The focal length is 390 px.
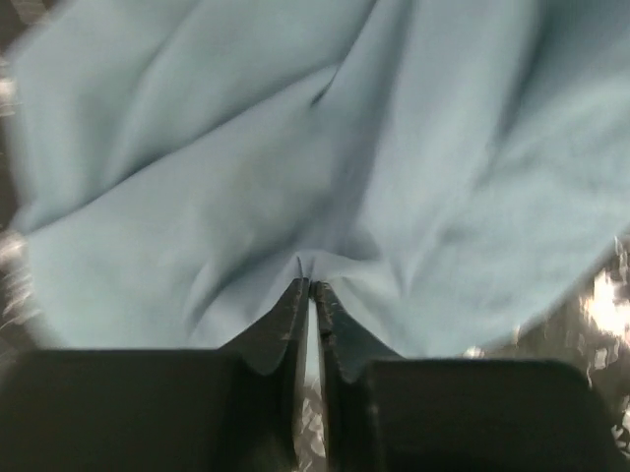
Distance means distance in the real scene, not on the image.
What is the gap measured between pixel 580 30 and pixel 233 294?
0.222 metres

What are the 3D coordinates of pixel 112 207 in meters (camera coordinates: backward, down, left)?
(-0.233, -0.019, 0.124)

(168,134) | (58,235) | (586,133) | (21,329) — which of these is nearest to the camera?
(586,133)

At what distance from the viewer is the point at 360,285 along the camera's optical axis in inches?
8.44

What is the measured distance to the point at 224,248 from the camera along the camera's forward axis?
233mm

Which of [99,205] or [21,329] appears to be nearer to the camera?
[99,205]

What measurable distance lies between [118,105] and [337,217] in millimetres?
139

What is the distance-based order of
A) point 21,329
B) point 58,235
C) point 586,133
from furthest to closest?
point 21,329
point 58,235
point 586,133

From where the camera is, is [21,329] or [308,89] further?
[21,329]

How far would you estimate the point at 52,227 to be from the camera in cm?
24.2

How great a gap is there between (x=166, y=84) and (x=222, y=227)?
0.084 metres

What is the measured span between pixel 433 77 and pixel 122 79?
0.165m

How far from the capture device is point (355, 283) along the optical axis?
21.3 cm

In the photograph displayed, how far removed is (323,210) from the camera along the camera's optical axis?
218 mm

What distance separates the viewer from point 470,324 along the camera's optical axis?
0.768 ft

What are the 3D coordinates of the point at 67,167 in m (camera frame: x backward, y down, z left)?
(-0.229, -0.044, 0.150)

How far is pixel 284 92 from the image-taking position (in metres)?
0.200

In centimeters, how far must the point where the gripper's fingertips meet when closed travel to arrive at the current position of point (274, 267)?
8.2

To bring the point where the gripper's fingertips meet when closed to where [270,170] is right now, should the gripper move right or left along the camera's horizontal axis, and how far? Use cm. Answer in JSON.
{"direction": "left", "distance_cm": 2.4}

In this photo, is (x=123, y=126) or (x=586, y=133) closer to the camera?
(x=586, y=133)

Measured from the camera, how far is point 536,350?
0.809 ft

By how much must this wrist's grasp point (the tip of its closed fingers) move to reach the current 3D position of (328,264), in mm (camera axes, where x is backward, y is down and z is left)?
(-61, -6, -8)

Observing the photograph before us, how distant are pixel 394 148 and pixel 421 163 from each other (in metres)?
0.015

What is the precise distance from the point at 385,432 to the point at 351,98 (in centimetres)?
18.9

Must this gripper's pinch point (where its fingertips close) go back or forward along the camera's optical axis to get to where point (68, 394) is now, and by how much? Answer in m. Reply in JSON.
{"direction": "back", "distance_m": 0.117}

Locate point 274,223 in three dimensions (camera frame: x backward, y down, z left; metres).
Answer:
(-0.226, -0.009, 0.025)

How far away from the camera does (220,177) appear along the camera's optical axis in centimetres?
22.0
